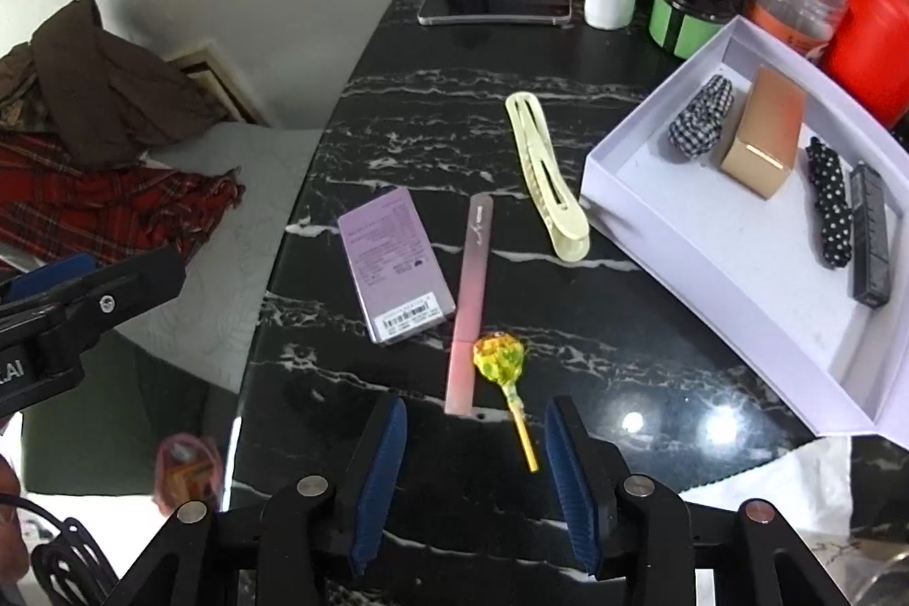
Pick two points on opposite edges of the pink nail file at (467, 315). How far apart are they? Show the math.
True span ≈ 13.2 cm
Opposite edges: (458, 414), (480, 193)
Span in the image = √((480 − 458)² + (414 − 193)²) = 222 px
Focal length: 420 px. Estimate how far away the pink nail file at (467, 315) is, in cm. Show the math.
Depth = focal length × true span / span in the image = 420 × 13.2 / 222 = 25.0 cm
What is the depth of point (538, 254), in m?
0.251
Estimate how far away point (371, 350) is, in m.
0.246
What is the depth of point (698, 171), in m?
0.250
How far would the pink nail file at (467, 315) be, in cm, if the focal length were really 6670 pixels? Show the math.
Depth = focal length × true span / span in the image = 6670 × 13.2 / 222 = 396.6 cm
